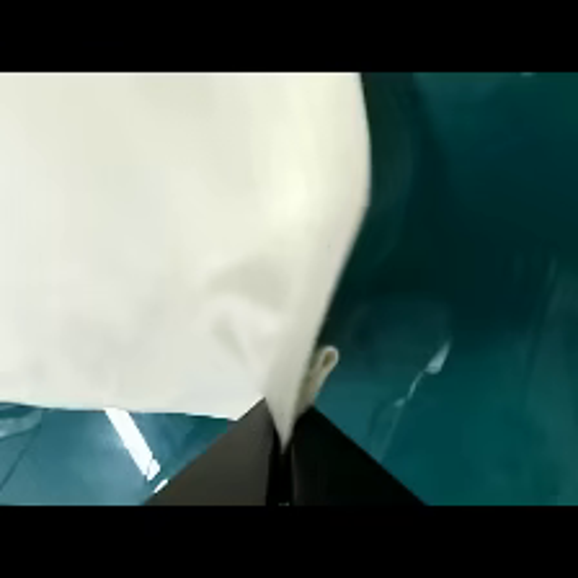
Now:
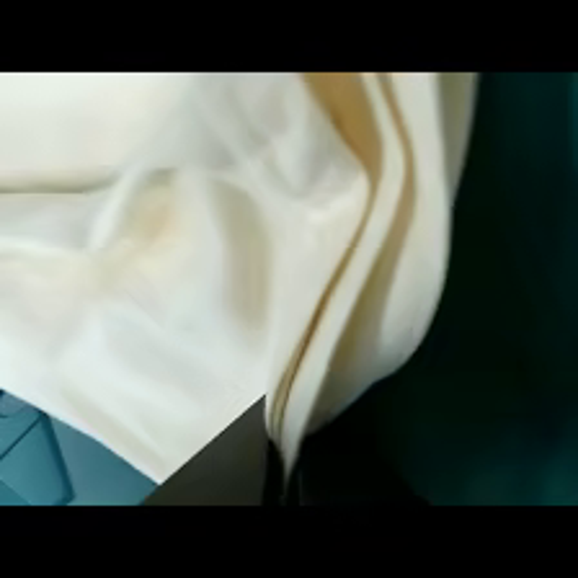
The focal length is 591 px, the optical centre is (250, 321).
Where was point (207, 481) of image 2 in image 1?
on the gripper
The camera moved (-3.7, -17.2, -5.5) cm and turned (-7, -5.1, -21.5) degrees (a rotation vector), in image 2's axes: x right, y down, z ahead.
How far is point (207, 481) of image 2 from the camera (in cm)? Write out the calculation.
Same point in image 1: it moves with the camera, so can't triangulate
Estimated depth: about 11.2 cm
